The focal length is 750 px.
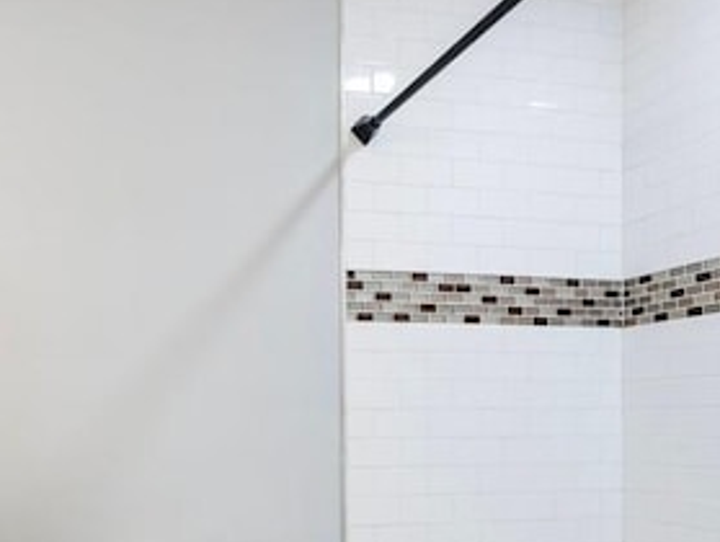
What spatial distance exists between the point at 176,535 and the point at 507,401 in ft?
3.31

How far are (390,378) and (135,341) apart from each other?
71 cm

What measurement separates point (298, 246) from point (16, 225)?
726 millimetres

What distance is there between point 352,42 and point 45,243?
3.29 ft

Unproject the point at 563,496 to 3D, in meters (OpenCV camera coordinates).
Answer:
(0.56, 0.66, 2.25)

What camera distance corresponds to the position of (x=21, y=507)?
1623 mm

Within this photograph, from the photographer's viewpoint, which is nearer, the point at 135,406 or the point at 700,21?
the point at 135,406

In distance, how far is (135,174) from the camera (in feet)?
6.19

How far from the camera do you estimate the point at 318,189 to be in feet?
6.88

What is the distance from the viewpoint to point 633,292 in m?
2.40

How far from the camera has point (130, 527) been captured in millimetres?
1718

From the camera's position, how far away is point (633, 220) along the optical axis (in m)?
2.43

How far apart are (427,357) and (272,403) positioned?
0.47 m

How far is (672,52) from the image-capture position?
239 cm

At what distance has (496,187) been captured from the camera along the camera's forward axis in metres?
2.32

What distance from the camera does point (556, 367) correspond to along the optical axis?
231 centimetres

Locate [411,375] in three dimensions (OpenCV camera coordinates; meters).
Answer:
(0.13, 0.30, 2.13)

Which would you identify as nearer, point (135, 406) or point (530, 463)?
point (135, 406)

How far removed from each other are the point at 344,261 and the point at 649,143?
3.06ft

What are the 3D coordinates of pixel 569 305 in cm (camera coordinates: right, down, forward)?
(57, 12, 236)

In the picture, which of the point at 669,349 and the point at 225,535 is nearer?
the point at 225,535
